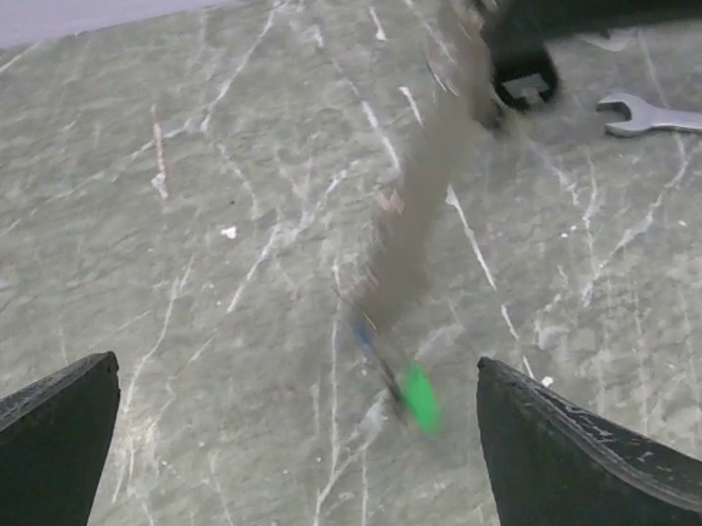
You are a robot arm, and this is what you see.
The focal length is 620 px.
What depth does the camera see the spot at pixel (614, 266) at?

approximately 47.0 cm

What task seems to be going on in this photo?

Moving or handling small items

Between the spot located at (418, 396) and the spot at pixel (60, 143), what's closest to the camera?

the spot located at (418, 396)

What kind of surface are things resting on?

They are on a grey-green, marble-look surface with white veins.

Where along the depth axis is the spot at pixel (288, 245), counting from the camera?

approximately 47.8 cm

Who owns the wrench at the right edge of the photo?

I can't tell from the photo who owns it.

